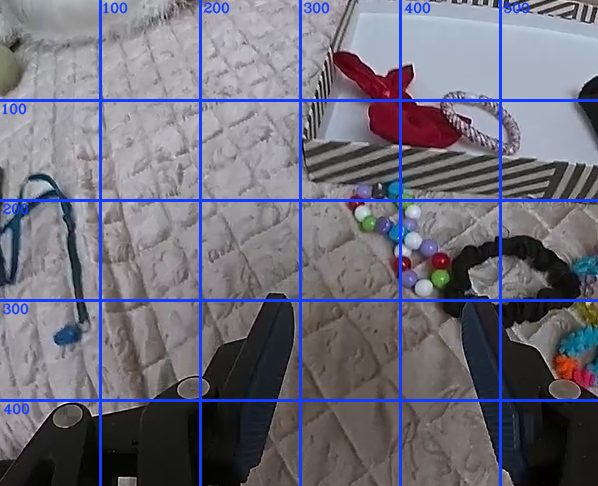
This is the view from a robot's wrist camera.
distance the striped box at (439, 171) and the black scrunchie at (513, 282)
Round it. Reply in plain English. Approximately 8 centimeters.
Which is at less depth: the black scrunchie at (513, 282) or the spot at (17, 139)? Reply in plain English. The nearer one is the black scrunchie at (513, 282).
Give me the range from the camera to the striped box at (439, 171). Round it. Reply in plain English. Close to 24 centimeters.
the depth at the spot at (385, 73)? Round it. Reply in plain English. Somewhere near 32 centimeters.
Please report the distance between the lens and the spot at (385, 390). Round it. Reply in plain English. I'd estimate 19 centimeters.
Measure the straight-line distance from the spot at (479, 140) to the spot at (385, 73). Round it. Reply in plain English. Straight line: 11 centimeters.
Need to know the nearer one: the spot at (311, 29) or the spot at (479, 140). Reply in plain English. The spot at (479, 140) is closer.
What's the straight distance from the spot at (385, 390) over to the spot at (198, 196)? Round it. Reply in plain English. Looks like 17 centimeters.
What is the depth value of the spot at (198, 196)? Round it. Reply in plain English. Estimated at 28 centimeters.
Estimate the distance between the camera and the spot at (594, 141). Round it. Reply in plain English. Somewhere near 26 centimeters.
